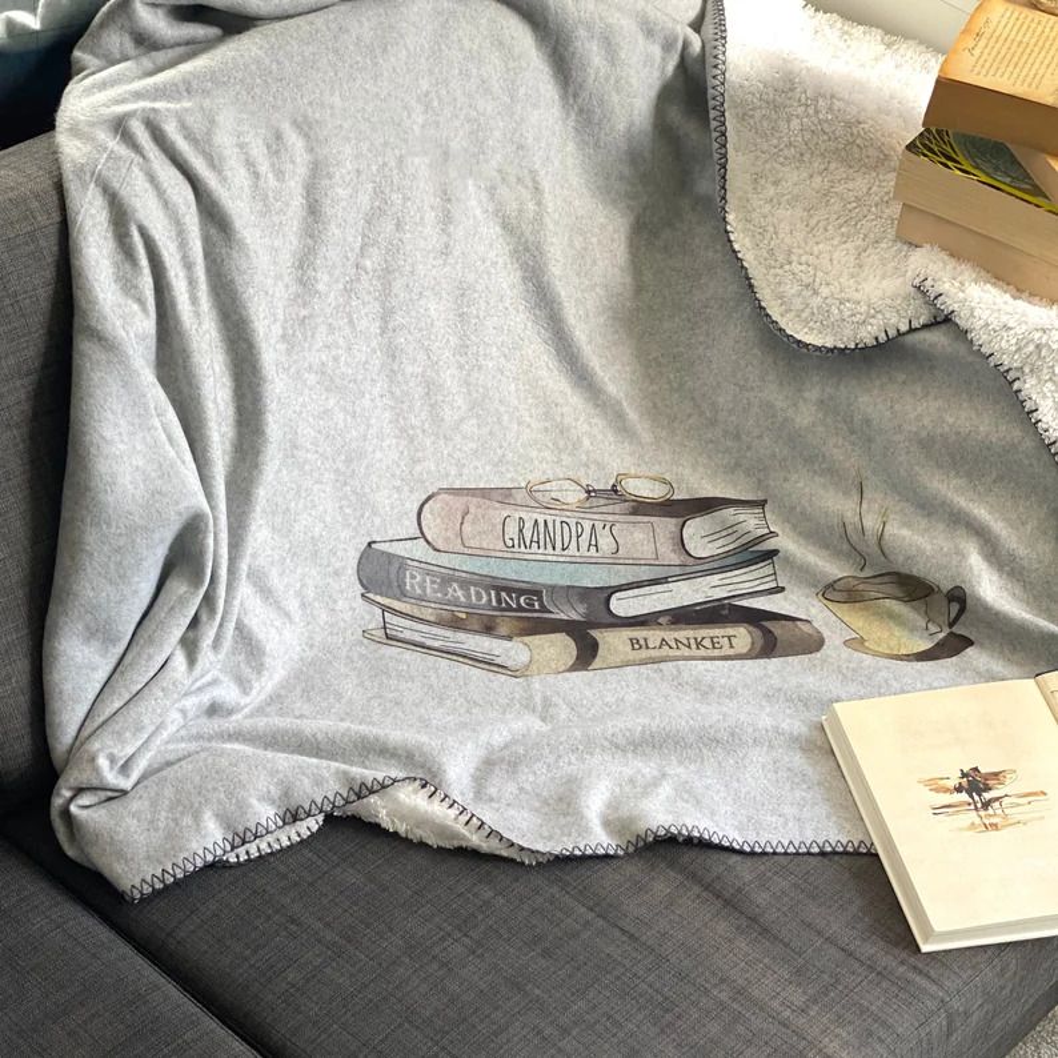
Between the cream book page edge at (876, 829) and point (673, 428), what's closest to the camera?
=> The cream book page edge at (876, 829).
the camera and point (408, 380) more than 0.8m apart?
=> Yes.
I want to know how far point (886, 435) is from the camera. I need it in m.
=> 1.91m.
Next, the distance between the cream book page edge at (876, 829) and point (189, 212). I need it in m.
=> 0.74m.
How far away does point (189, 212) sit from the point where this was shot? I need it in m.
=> 1.72m.
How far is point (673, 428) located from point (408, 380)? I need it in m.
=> 0.27m.
